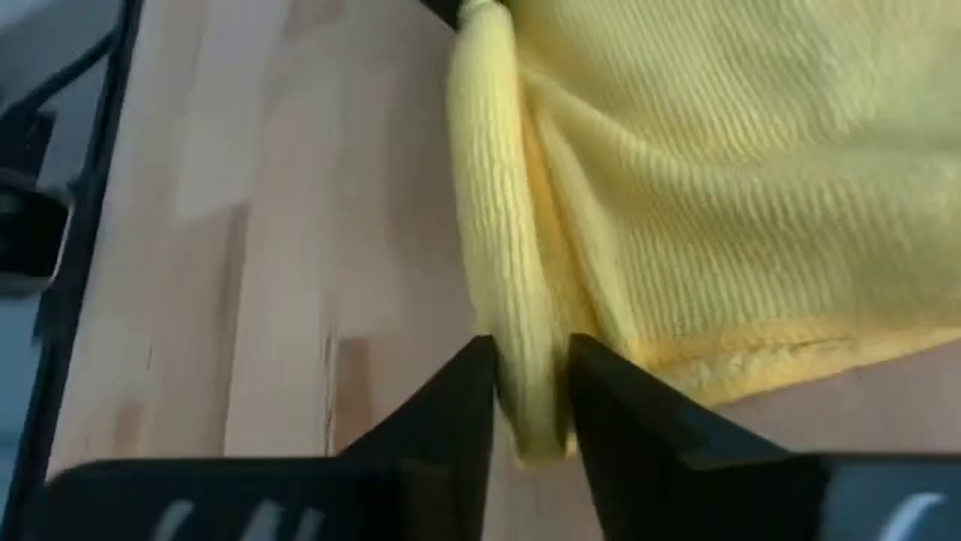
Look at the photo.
For the fingers to point right at the yellow towel @ <706, 143>, the wrist-cam view says move up.
Along where the gripper points, the separation between its tips and the yellow towel @ <706, 143> is 2.2 centimetres.
Measured sideways from the fingers, the position of the yellow towel @ <706, 143> is 4.2 centimetres to the right.
